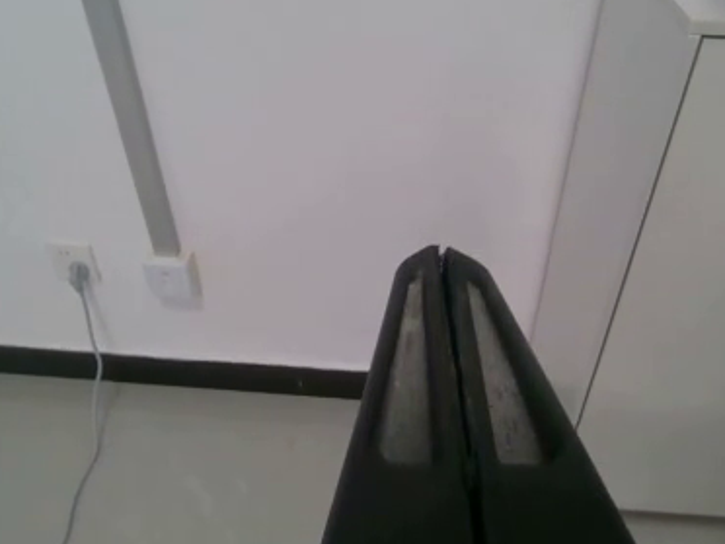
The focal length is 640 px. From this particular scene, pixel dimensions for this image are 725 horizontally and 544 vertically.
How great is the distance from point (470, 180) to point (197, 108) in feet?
1.272

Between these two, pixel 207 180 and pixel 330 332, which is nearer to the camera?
pixel 207 180

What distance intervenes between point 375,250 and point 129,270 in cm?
41.3

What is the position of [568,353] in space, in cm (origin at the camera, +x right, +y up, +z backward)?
(26.4, -10.6, -80.6)

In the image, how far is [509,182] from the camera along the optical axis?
89.1cm

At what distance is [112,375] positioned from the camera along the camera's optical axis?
1214mm

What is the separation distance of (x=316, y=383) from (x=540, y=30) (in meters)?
0.710

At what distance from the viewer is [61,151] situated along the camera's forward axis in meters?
0.938

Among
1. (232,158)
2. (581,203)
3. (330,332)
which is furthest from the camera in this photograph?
(330,332)

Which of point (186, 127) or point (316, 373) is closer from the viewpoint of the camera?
point (186, 127)

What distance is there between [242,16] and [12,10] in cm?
29.6

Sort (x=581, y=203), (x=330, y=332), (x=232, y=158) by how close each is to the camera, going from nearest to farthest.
(x=581, y=203) < (x=232, y=158) < (x=330, y=332)

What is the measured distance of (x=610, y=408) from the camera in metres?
0.736

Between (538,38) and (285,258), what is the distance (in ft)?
1.617

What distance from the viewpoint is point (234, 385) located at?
3.922ft

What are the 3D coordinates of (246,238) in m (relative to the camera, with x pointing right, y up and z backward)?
(-0.182, 0.051, -0.999)

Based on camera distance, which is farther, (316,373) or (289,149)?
(316,373)

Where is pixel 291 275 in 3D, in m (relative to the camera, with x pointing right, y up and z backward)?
(-0.117, -0.007, -1.037)

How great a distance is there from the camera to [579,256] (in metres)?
0.768

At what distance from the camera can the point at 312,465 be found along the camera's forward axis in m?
1.095

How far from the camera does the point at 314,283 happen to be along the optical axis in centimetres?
104.0

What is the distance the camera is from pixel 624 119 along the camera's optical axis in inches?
24.59

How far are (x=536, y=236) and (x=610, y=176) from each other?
0.287 m
